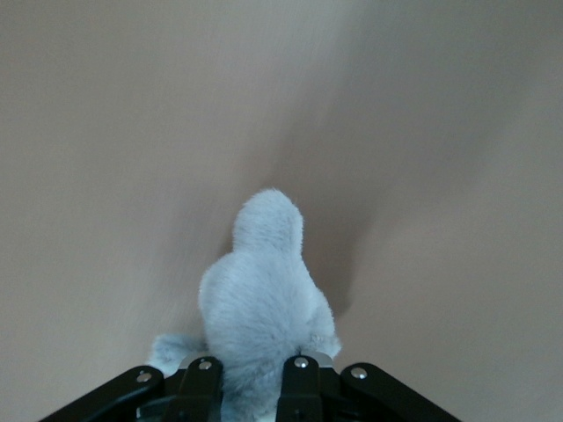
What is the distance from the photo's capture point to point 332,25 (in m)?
0.18

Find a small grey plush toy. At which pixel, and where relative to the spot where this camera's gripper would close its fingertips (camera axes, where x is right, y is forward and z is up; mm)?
(260, 298), offset (2, -30, 26)

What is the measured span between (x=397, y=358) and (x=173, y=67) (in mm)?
223

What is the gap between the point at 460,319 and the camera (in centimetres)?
21.3

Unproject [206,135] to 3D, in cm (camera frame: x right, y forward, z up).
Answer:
(-4.4, 19.1, 4.3)

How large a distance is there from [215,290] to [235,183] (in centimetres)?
7.7

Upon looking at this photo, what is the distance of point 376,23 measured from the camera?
176 millimetres

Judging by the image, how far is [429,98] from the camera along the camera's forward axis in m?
0.18

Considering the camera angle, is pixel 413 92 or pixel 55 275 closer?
pixel 413 92

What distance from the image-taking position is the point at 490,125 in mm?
186

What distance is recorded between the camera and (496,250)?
0.20 metres

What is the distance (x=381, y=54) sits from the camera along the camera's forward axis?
0.18m

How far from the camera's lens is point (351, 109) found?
18.6 cm

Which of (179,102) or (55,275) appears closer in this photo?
(179,102)

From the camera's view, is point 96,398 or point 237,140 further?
point 237,140

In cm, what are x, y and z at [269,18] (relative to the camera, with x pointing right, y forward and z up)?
(-0.7, 17.6, 10.1)

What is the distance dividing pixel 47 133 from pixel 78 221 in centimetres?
5.3

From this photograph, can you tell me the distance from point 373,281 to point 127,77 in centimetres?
18.4
